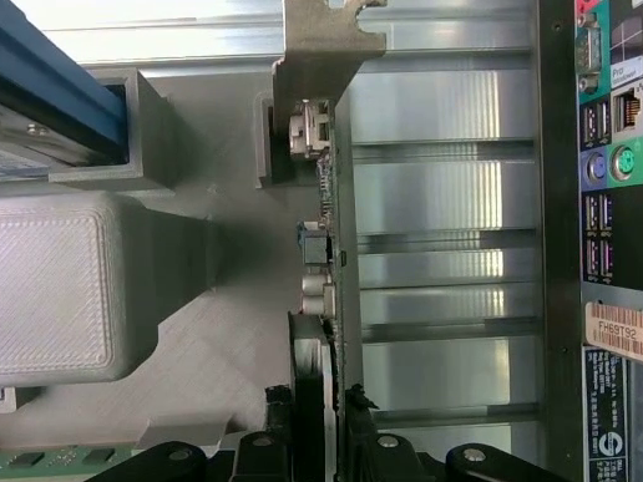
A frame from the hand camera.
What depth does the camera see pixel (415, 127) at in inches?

8.7 inches

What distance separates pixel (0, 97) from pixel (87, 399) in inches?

5.9 inches

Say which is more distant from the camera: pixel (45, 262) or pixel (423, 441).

Pixel (423, 441)

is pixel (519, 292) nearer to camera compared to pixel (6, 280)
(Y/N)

N

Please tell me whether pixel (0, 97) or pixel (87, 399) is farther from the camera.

Pixel (87, 399)

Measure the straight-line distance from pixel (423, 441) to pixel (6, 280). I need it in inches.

7.9 inches

